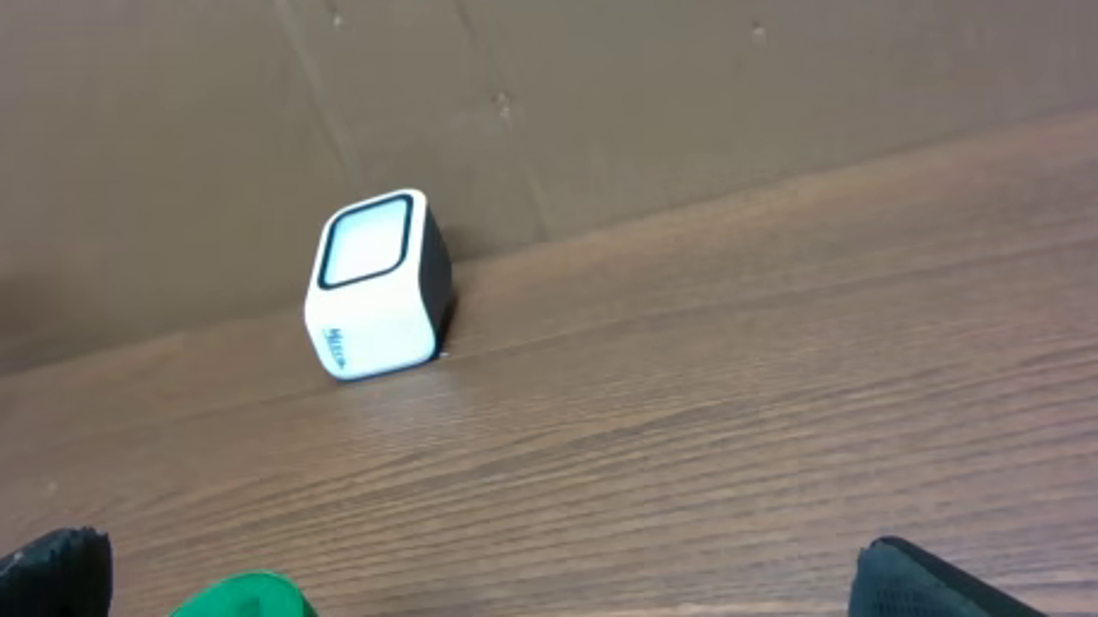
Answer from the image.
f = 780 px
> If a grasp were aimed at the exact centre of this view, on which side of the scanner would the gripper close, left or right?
right
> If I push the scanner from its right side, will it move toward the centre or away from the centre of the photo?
away from the centre
